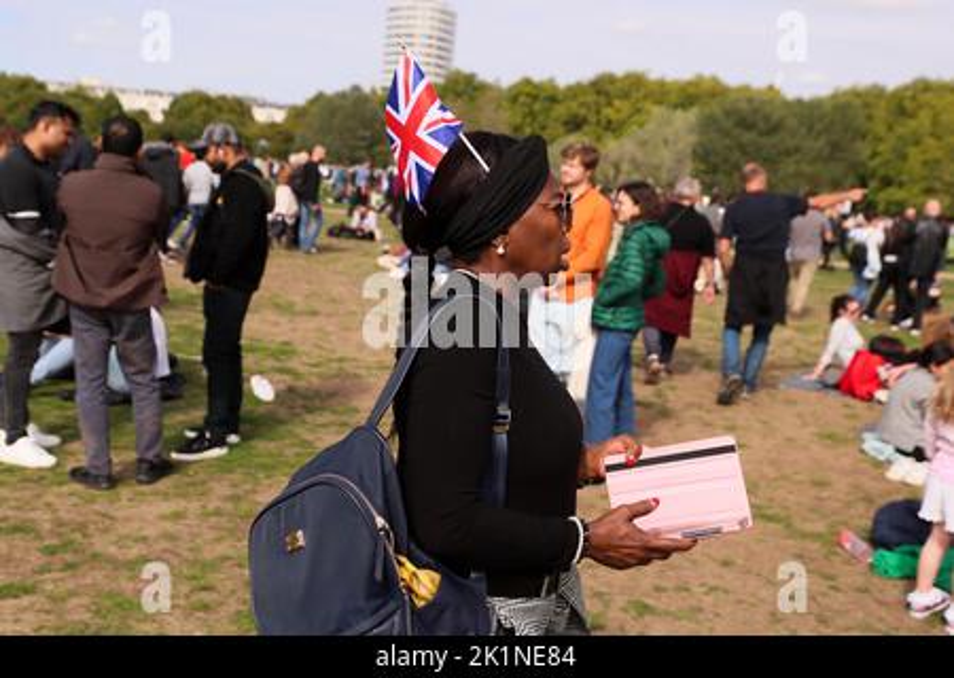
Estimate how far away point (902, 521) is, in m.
5.86
